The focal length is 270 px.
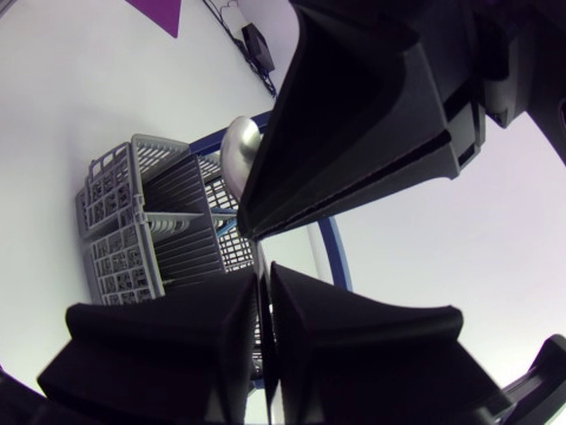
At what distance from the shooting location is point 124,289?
16.6cm

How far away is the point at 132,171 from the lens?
0.539 ft

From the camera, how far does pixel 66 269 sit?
0.605 ft

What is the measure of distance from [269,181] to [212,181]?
24.0 centimetres

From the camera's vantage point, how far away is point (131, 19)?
0.342 meters

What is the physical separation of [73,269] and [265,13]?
4.839 ft

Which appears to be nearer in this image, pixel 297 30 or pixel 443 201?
pixel 443 201

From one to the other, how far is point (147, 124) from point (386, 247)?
26.80 inches

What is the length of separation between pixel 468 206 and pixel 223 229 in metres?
0.707

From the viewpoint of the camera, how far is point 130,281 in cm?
16.3

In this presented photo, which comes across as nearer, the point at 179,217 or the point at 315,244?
the point at 179,217

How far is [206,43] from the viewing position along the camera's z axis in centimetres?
61.1

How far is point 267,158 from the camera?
0.267 feet

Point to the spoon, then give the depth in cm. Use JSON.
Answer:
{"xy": [238, 149], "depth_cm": 10.0}

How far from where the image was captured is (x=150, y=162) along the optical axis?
0.720 feet

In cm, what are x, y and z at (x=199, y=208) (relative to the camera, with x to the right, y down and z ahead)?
(-7.4, -0.3, 23.1)

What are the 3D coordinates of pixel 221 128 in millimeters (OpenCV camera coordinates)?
(-132, -180, 543)

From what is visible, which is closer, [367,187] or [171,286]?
[367,187]
